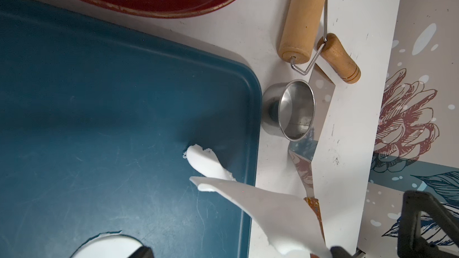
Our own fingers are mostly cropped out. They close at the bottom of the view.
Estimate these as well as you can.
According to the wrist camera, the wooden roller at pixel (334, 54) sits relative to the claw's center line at 3 in up.
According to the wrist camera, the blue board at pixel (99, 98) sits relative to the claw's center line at 2 in up.
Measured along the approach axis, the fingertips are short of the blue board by 3 in.
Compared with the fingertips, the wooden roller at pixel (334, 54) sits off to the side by 5 in to the right.
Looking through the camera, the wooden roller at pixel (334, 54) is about 11 in away.
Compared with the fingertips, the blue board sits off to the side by 4 in to the left.
